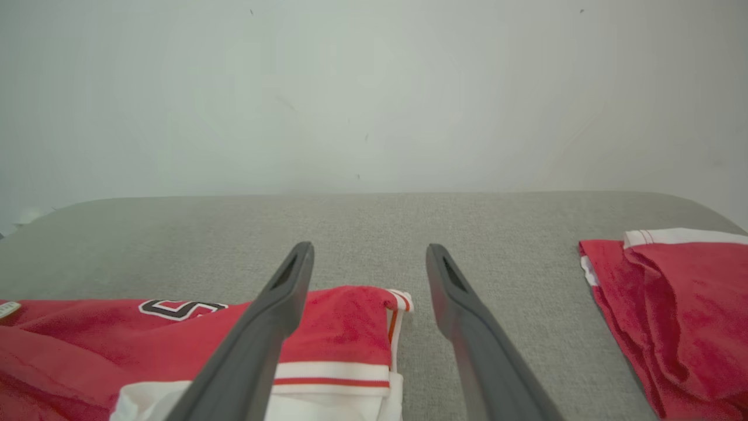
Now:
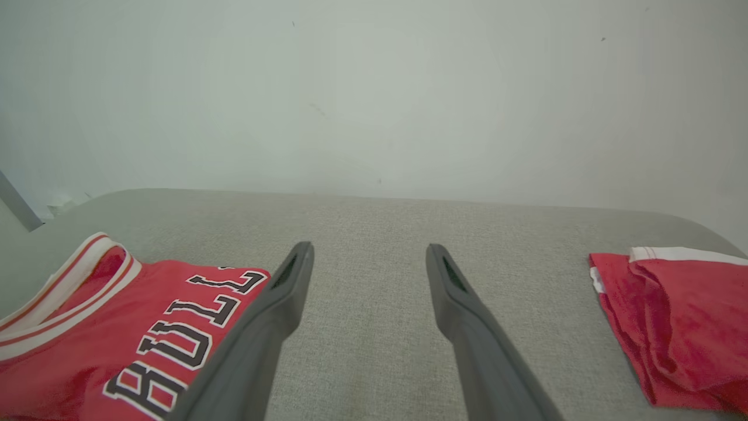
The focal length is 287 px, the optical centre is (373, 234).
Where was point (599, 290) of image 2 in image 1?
[592, 282]
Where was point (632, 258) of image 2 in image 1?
[627, 244]
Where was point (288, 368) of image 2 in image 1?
hidden
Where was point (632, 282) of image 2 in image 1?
[629, 271]
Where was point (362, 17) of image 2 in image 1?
[323, 0]
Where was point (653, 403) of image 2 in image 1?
[662, 417]
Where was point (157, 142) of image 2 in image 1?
[120, 149]
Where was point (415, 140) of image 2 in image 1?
[391, 131]
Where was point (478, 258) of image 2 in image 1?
[456, 254]
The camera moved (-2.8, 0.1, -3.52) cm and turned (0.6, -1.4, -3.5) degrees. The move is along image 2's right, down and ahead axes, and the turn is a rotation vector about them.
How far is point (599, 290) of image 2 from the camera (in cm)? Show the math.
In image 1: (592, 282)
Lens distortion: small
Corrected for the turn = (592, 282) rotated by (-0.6, 1.4, 3.5) degrees = (600, 300)
Disparity in y = 300 − 290 = 10 px
Pixels from centre = 300 − 234 = 66 px
Depth = (focal length × move down − pixels from centre × move ahead) ÷ disparity = (287 × 0.1 − 66 × (-3.52)) ÷ 10 = (28.7 − (-232.32)) ÷ 10 = 261.02 ÷ 10 = 26.1 cm
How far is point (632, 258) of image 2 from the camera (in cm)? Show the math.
In image 1: (627, 244)
Lens distortion: too large to triangulate
Depth by eye ≈ 27.1 cm
